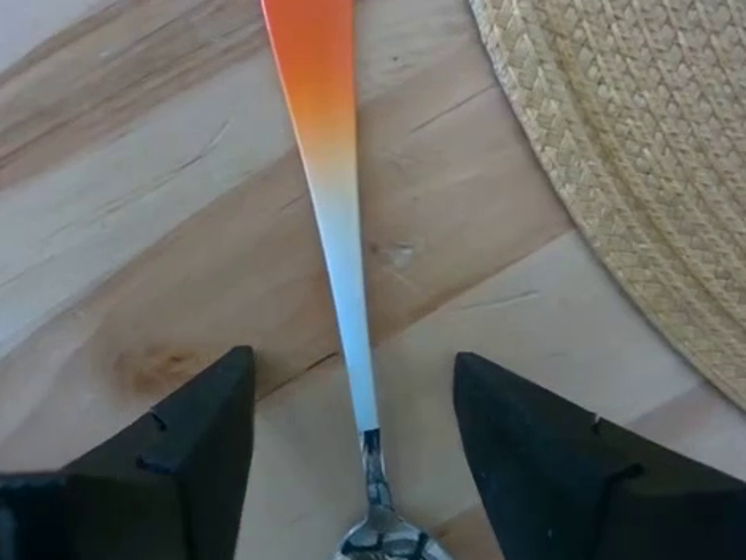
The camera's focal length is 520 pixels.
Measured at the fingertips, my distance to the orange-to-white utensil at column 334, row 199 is 37 millimetres.
